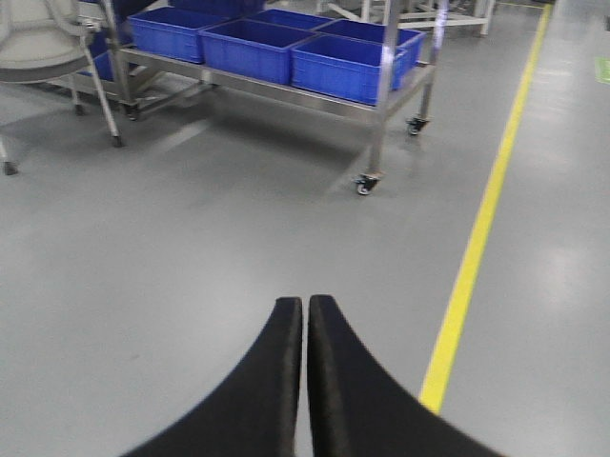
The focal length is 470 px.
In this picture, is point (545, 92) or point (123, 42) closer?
point (123, 42)

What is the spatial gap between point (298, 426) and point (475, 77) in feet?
10.03

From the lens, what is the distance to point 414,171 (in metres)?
2.26

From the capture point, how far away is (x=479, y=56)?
394.6 cm

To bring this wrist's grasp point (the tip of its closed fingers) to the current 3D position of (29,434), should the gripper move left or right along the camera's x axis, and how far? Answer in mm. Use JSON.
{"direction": "left", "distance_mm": 650}

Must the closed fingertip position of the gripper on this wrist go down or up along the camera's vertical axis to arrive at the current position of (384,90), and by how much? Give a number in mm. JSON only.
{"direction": "up", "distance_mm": 499}

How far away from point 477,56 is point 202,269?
10.784 ft

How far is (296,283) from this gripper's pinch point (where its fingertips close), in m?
1.48

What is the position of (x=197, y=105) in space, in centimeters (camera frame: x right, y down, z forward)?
(-64.4, -64.8, 284.7)

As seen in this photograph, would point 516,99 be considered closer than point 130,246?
No

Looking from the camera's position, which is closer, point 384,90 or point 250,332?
point 250,332

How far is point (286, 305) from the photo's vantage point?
11.8 centimetres

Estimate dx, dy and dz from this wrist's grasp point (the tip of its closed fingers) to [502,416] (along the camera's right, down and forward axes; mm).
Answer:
(502, 489, 1087)

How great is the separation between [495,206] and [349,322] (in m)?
0.97

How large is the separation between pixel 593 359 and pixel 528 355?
7.29 inches

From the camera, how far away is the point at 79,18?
82.46 inches

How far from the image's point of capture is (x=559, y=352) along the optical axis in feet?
4.54

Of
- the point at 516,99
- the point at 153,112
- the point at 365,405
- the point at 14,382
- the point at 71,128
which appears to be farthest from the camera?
the point at 516,99

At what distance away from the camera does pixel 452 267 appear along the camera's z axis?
5.527 ft

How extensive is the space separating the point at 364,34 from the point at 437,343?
156.5 centimetres

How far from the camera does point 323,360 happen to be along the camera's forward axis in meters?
0.09

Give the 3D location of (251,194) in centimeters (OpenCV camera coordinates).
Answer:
(-23.2, -7.7, 203.2)

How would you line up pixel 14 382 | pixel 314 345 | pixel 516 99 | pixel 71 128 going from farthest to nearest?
pixel 516 99 > pixel 71 128 > pixel 14 382 > pixel 314 345

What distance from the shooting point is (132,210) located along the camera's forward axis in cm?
189.7

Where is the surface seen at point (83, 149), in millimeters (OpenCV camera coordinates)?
(-1077, -305, 2310)

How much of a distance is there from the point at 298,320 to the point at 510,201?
2.17 m

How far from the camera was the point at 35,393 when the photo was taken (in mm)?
1209
